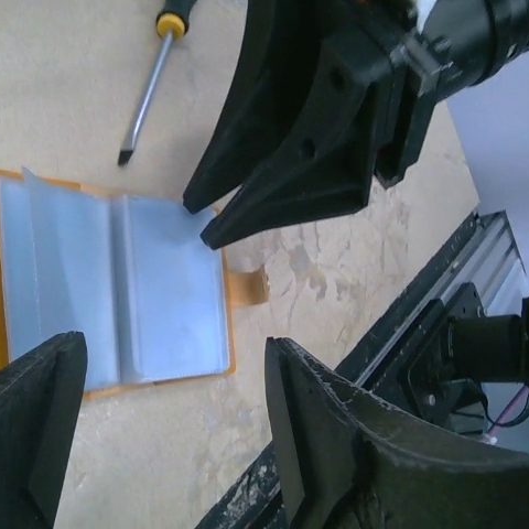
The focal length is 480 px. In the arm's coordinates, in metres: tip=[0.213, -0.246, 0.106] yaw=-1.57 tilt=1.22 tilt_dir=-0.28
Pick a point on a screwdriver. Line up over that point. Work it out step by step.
Screwdriver: at (173, 22)
Where the gripper would land: (53, 366)
Gap right in the picture ≈ 0.047 m
Gap up in the picture ≈ 0.207 m
Picture right, in the arm's axes = (cos(yaw), sin(yaw)) = (cos(-1.57), sin(-1.57)) = (0.001, -1.000)
Picture up, in the arm's axes = (-sin(yaw), cos(yaw)) = (1.000, 0.001)
Move = gap right × picture right + gap up × picture up = 0.047 × (0.001, -1.000) + 0.207 × (1.000, 0.001) = (0.207, -0.047) m
New position = tip + move = (0.213, -0.246) + (0.207, -0.047) = (0.420, -0.293) m
Length of the move = √(0.207² + (-0.047)²) = 0.212 m
Lined up before the move (within 0.02 m)? 0.212 ≥ 0.02, so no
